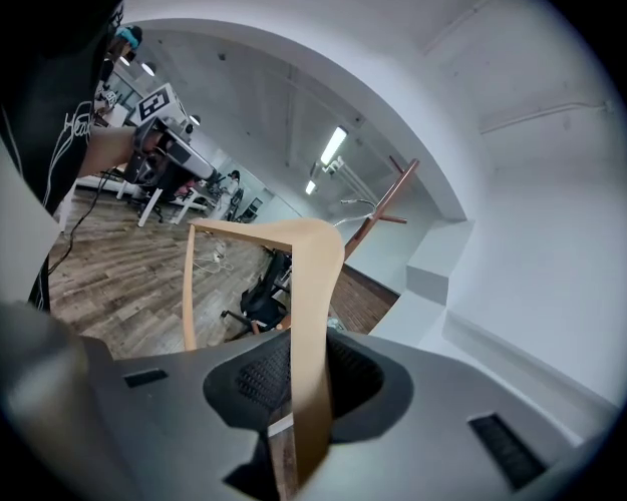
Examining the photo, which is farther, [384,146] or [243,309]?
[384,146]

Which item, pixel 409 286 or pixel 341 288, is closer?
pixel 409 286

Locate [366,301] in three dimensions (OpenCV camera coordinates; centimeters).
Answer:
(65.1, 62.0, 174.5)

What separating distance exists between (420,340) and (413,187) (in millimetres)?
2309

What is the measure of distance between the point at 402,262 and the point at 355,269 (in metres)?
0.804

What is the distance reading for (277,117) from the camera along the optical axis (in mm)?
3141

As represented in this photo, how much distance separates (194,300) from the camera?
1.347 m

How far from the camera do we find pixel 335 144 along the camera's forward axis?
2260 millimetres

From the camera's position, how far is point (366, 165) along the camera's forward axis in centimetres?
272.9

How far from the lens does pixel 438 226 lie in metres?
1.085

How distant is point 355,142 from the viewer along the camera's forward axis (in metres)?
2.061

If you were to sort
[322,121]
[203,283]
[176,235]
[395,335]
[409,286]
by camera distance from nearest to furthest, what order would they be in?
[395,335]
[409,286]
[203,283]
[176,235]
[322,121]

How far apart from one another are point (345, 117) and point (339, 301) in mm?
3077

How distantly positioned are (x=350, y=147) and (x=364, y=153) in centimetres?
33.6

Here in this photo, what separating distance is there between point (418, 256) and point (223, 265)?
9.492ft

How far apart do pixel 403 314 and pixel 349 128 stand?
2.542 metres

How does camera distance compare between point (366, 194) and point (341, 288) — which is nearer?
point (341, 288)

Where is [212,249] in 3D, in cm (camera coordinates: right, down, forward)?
(-198.6, -1.3, 265.0)

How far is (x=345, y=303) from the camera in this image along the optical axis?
2.049 m

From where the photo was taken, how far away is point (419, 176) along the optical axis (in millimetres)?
952

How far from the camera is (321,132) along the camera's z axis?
2.833 meters

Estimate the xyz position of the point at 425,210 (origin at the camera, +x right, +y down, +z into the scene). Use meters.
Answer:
(1.454, -0.516, 1.671)

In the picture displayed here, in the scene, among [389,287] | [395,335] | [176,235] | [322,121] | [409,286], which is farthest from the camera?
[322,121]
